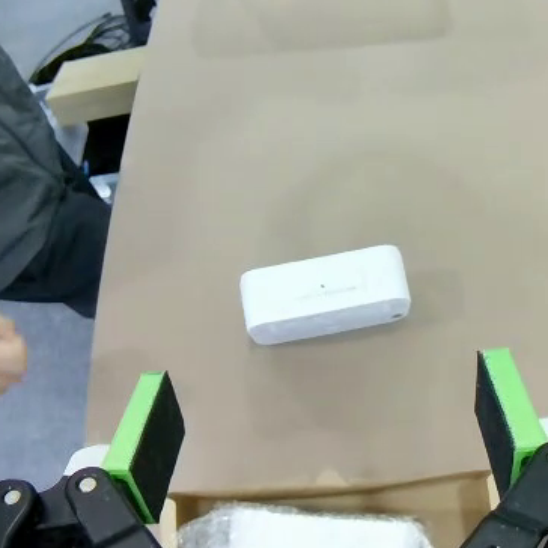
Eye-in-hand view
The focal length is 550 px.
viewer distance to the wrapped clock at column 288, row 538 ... 13.0 inches.
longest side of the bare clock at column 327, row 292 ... 5.1 inches.
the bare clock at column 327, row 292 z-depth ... 16.8 inches.
